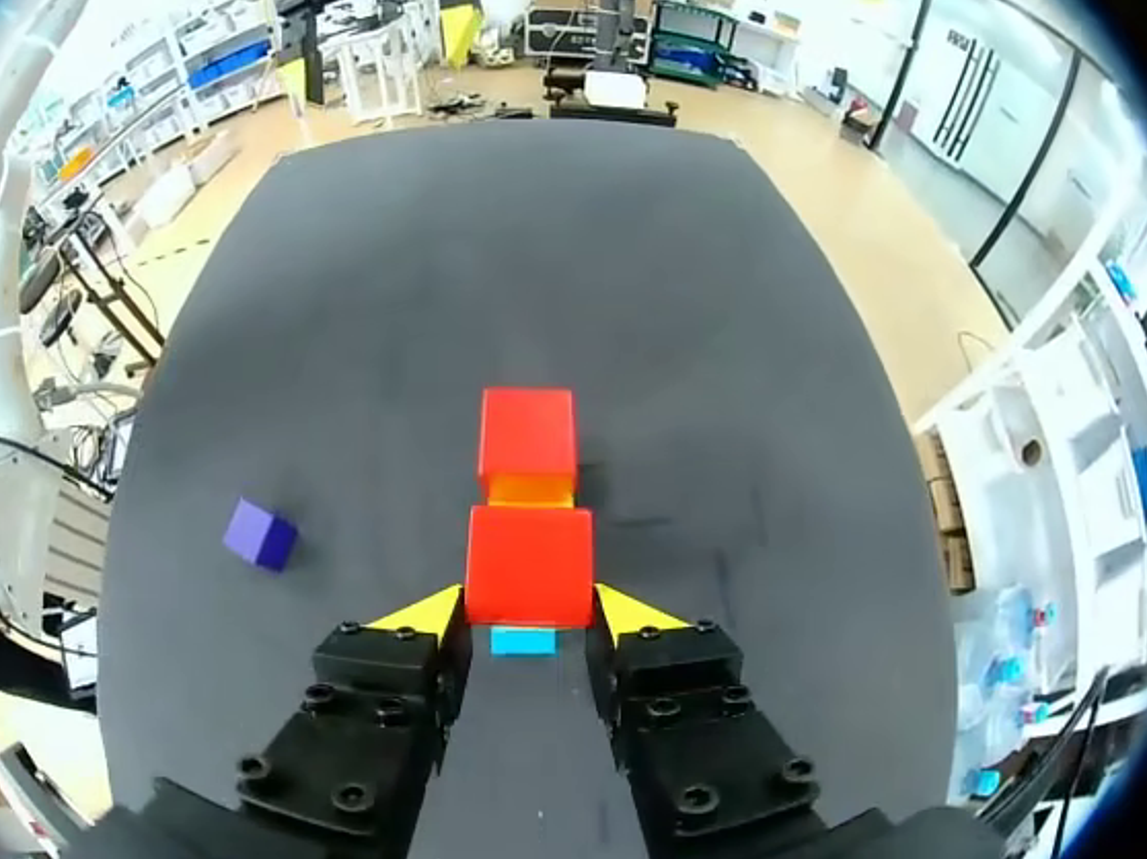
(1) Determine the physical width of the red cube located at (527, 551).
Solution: about 0.029 m
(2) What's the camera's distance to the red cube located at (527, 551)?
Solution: about 0.099 m
